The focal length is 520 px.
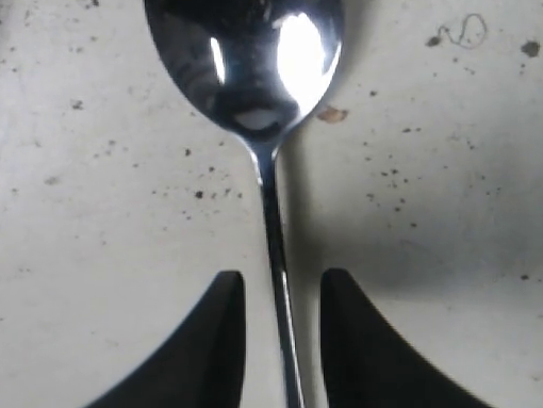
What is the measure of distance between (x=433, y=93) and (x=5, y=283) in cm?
11.8

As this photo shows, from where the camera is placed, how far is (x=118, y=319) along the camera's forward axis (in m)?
0.14

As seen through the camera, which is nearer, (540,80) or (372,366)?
(372,366)

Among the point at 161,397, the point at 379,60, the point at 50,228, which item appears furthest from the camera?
the point at 50,228

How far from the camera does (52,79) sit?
0.12m

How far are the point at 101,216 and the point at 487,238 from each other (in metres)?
0.10

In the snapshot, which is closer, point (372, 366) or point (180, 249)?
point (372, 366)

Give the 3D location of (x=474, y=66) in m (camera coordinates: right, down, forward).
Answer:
(0.044, -0.030, 0.112)

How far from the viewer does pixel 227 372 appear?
95 mm

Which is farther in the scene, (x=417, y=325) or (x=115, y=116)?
(x=417, y=325)

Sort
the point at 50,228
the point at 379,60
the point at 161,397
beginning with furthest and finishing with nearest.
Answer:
the point at 50,228 > the point at 379,60 > the point at 161,397

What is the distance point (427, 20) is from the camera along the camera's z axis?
0.354 ft

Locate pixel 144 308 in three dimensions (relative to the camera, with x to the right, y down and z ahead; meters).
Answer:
(-0.034, 0.028, 0.143)

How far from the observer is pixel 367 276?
13.6cm

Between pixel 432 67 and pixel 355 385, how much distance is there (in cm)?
6.7

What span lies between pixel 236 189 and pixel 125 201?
28 mm

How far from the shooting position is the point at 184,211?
5.12 inches

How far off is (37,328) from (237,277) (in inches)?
2.72

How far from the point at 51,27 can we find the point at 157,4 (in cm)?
2.8

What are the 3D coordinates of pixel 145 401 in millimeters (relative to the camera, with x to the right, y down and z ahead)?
(-16, 25, 70)

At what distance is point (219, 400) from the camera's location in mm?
86

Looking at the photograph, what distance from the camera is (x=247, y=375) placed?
15.2 centimetres

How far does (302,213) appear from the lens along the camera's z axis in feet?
0.42
